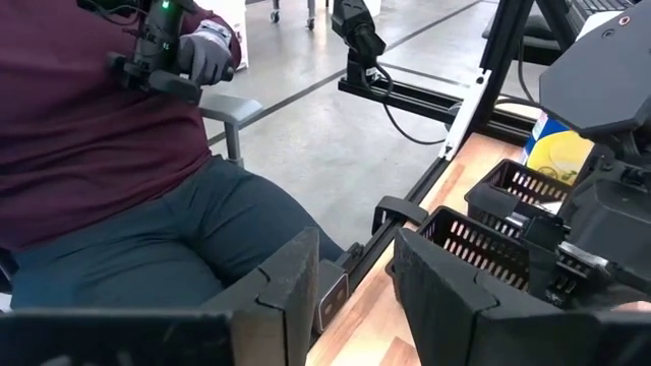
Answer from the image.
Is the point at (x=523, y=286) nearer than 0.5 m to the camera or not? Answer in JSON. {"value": true}
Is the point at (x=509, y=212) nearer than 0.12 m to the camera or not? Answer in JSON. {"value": false}
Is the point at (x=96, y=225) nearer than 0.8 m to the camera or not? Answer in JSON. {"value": true}
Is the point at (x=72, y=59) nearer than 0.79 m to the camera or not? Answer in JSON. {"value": true}
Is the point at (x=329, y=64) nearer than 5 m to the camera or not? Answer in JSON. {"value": true}
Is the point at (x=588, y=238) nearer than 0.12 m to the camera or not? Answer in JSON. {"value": false}
